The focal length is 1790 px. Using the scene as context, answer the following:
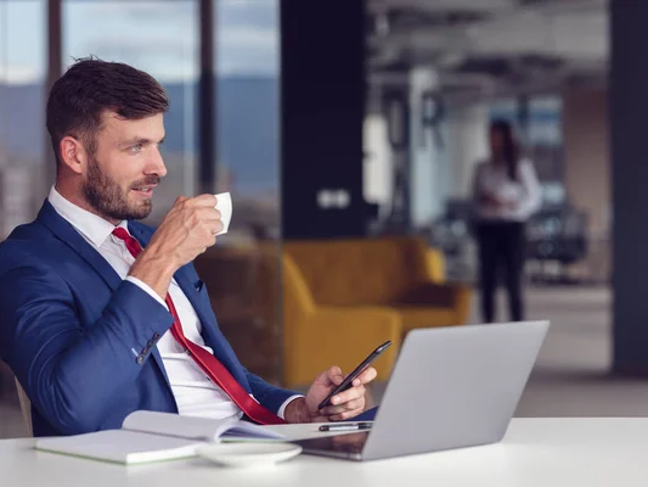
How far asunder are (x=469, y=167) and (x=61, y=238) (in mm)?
24949

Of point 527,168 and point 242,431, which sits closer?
point 242,431

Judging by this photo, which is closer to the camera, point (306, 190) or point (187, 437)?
point (187, 437)

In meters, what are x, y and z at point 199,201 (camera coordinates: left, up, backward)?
(0.22, 0.07, -3.16)

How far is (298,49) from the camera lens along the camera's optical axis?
14870 millimetres

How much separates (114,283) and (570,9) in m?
19.5

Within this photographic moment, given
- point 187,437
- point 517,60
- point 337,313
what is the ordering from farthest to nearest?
1. point 517,60
2. point 337,313
3. point 187,437

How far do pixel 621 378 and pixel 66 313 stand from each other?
9635 mm

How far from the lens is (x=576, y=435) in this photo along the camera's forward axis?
2.98 meters

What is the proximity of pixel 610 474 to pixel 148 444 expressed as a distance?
0.68 m

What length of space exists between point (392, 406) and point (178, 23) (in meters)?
8.06

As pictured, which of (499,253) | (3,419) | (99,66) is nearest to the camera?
(99,66)

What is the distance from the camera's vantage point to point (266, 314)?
1014 cm

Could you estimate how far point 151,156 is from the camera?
3510 millimetres

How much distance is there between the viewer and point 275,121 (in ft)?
33.3

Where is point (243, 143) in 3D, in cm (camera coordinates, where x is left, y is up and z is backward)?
(46, 57, -1025)

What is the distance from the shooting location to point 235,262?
33.5ft

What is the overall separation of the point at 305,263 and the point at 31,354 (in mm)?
9623

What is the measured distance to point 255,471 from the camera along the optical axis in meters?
2.49

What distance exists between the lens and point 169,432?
2763 mm

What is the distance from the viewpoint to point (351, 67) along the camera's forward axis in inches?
594

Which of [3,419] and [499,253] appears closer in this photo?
[3,419]

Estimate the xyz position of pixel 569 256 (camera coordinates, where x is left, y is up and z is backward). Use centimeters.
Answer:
(-366, -19, -2679)
